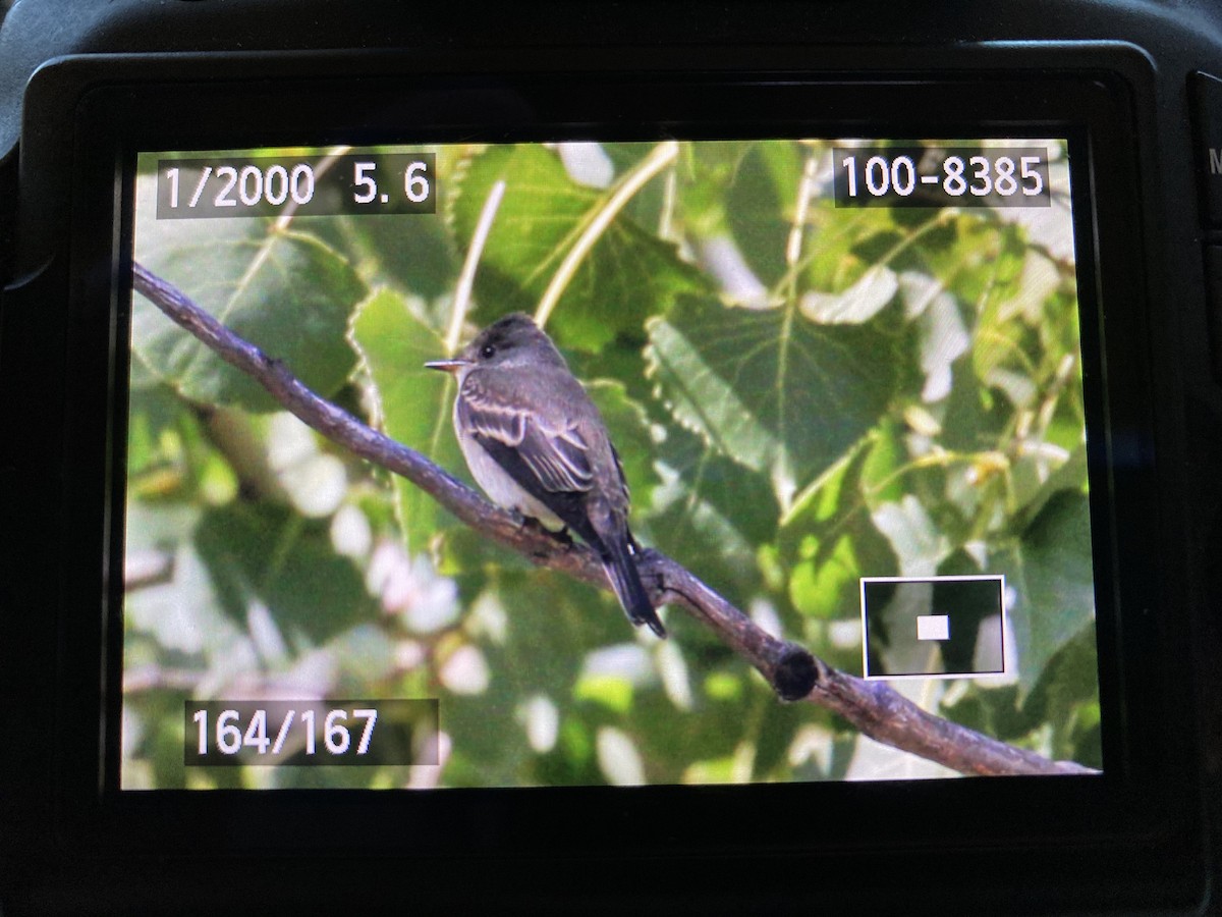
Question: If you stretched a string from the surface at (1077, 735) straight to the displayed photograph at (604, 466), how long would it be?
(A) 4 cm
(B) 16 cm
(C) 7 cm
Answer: A

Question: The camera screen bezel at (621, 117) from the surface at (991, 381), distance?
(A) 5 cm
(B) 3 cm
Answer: B

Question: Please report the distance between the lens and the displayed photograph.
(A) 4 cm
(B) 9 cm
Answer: B

